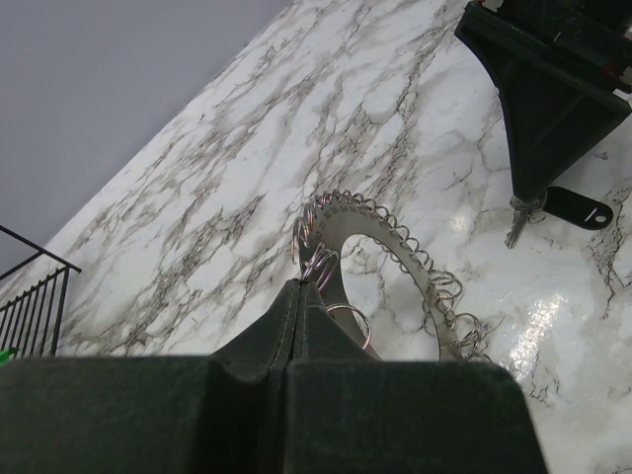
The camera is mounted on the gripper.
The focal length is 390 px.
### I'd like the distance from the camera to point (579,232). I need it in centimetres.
25.5 centimetres.

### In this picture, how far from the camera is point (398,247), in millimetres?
243 millimetres.

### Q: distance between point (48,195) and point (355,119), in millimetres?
473 millimetres.

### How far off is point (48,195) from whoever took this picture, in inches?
22.6 inches.

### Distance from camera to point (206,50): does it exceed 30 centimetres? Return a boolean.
True

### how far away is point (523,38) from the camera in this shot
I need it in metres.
0.198 metres.

